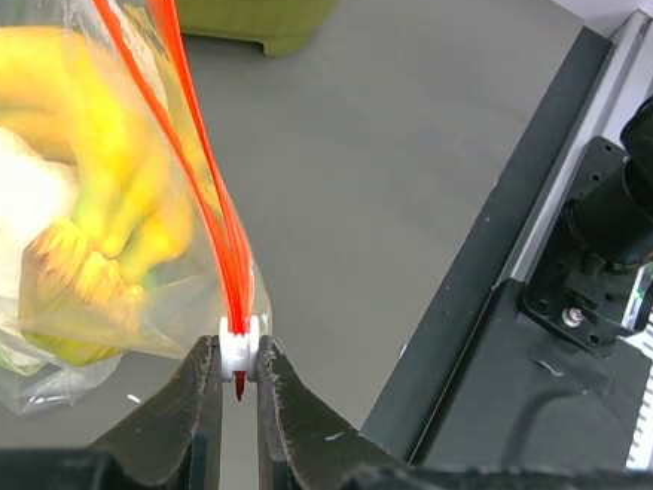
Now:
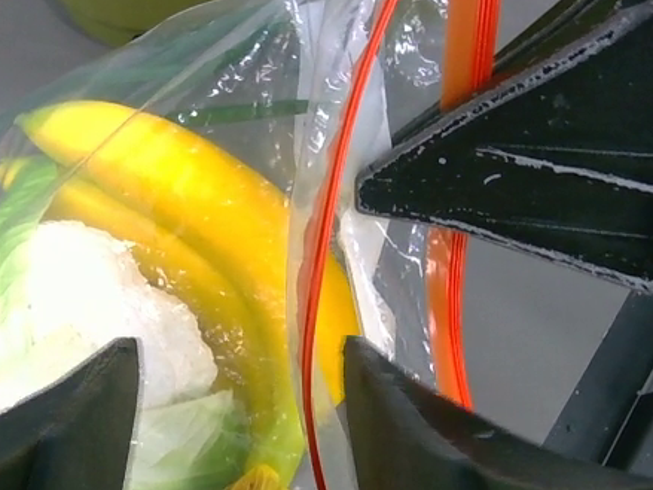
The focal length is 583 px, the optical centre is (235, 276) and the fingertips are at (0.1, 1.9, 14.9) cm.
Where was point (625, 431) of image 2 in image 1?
[485, 312]
